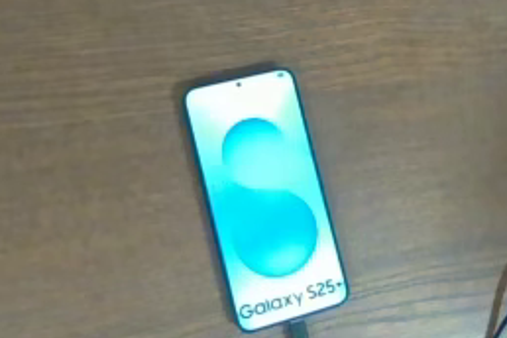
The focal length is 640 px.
What size is the phone at (244, 111) along its longest edge? Give it in centimeters. Leave out the unit. 15.6
How far should the jaws open to grab the phone at (244, 111)? Give it in centimeters. Leave out the unit. 7.3
For this image, determine the depth of the phone at (244, 111). Give it in centimeters. Leave out the unit. 41.3
